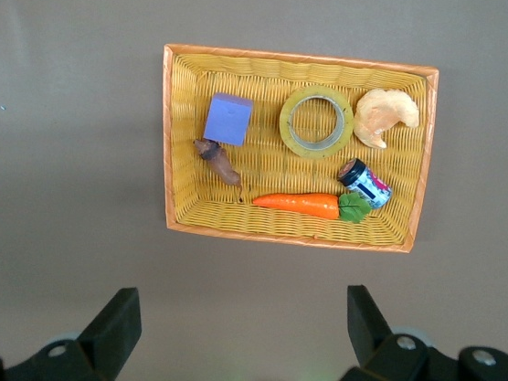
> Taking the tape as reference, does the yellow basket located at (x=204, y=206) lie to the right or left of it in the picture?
left
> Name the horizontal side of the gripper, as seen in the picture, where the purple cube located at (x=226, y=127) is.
left
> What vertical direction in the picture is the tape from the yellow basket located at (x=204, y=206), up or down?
up
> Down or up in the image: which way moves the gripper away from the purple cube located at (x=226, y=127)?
down
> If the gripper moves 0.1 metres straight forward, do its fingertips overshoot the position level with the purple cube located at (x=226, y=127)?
no
